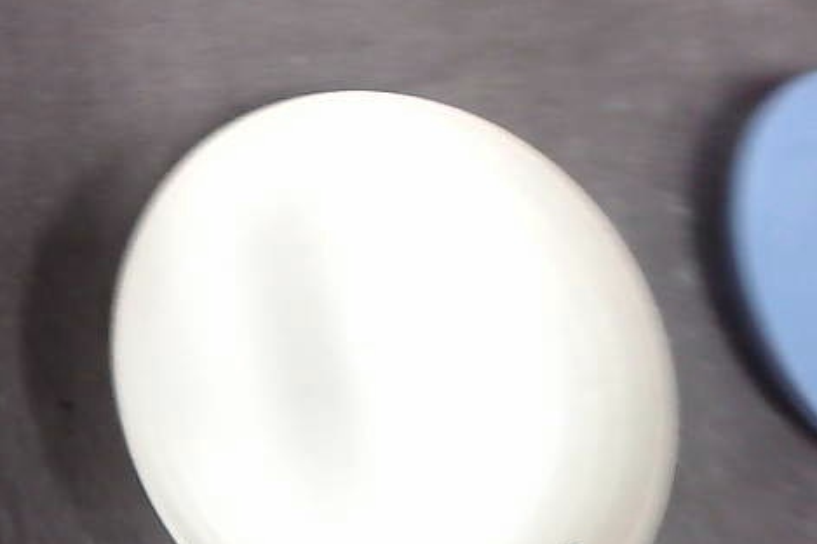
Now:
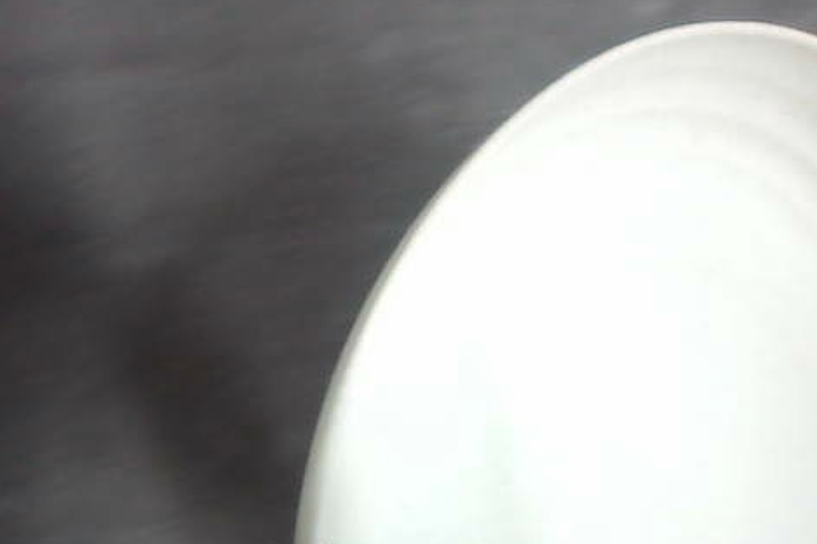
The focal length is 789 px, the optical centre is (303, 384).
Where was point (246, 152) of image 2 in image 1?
out of view
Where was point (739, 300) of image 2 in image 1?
out of view
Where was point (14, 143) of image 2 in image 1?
out of view
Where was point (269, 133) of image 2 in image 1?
out of view
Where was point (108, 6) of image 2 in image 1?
out of view
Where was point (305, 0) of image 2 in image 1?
out of view
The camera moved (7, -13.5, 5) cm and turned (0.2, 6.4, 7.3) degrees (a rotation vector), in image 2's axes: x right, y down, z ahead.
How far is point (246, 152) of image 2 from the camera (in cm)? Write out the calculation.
Match in image 1: out of view, so can't triangulate
Depth by eye ≈ 33.1 cm
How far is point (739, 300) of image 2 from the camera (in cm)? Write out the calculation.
Match in image 1: out of view, so can't triangulate
Depth by eye ≈ 16.0 cm
